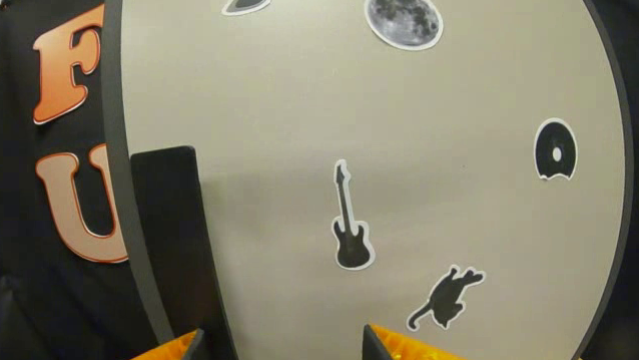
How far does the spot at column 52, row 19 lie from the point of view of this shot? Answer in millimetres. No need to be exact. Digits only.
548
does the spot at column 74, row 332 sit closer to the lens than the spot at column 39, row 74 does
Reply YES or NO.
NO
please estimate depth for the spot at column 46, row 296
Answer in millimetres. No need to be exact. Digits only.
646
